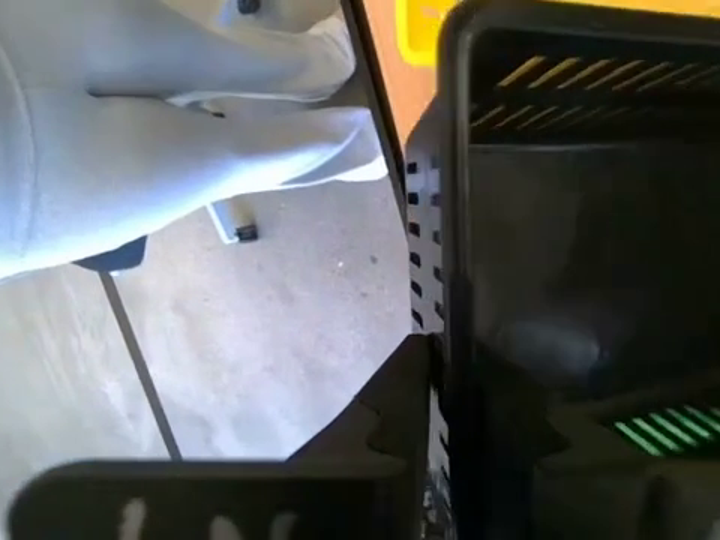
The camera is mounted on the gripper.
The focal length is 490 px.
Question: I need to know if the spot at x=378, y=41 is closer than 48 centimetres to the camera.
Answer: Yes.

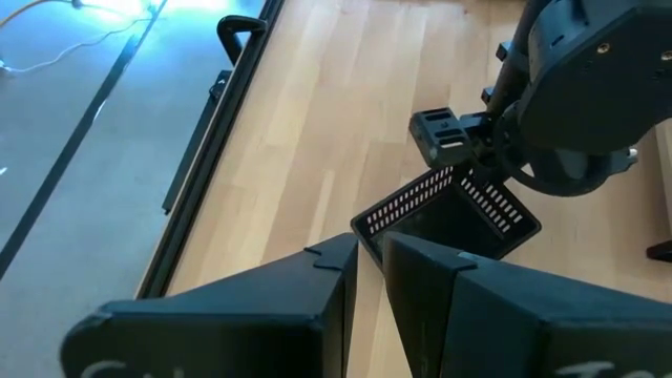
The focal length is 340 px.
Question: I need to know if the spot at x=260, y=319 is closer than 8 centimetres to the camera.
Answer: Yes.

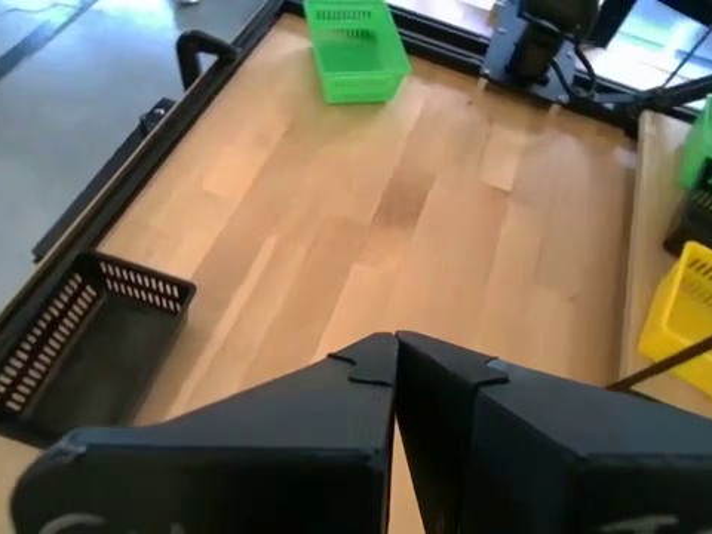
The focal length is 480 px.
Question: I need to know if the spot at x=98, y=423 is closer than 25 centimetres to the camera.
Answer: No.

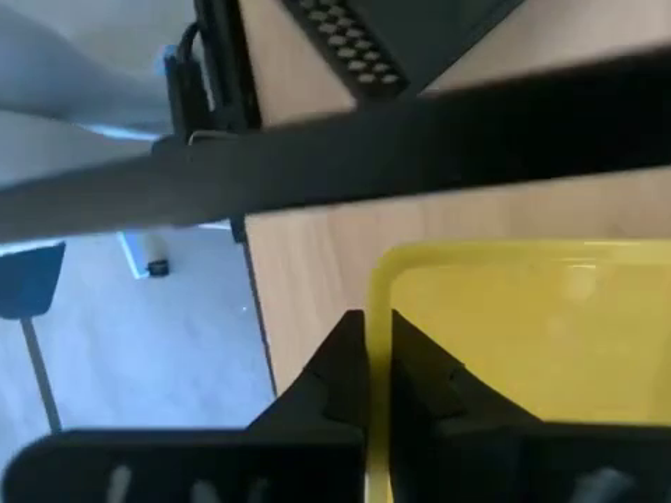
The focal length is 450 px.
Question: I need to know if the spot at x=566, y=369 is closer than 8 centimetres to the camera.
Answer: No.

